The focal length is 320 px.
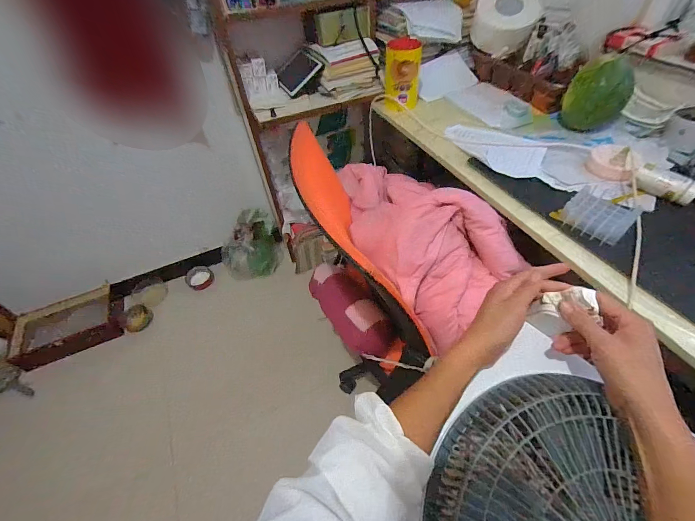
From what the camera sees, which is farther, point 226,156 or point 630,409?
point 226,156

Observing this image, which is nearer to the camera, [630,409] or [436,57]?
[630,409]

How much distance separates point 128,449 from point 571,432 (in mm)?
968

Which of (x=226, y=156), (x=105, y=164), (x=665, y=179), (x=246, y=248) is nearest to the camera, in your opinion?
(x=665, y=179)

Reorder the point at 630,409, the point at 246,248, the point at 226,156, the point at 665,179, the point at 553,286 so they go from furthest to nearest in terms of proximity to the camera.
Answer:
the point at 246,248, the point at 226,156, the point at 665,179, the point at 553,286, the point at 630,409

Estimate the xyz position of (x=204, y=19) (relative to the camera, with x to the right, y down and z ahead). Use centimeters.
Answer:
(-42.6, -71.8, 95.2)

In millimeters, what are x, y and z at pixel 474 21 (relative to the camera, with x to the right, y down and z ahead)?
(427, -807, 1077)

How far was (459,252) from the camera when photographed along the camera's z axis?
606 mm

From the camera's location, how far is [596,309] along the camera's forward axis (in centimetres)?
35.1

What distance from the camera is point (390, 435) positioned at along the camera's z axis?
0.315 m

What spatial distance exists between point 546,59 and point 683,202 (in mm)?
574

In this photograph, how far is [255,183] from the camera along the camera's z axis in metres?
1.506

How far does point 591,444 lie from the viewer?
32.6 cm

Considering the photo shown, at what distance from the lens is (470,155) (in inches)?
31.50

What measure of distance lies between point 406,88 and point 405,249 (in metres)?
0.646

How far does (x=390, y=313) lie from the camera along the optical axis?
0.658 meters

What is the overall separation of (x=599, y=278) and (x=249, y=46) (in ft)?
3.778

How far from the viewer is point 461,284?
0.592 m

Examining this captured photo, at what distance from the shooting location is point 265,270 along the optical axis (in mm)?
1598

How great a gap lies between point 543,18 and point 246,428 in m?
1.848

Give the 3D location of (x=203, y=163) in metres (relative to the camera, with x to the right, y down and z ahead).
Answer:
(-0.586, -0.394, 1.296)

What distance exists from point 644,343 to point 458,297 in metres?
0.278

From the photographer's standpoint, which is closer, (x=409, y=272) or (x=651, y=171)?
(x=409, y=272)
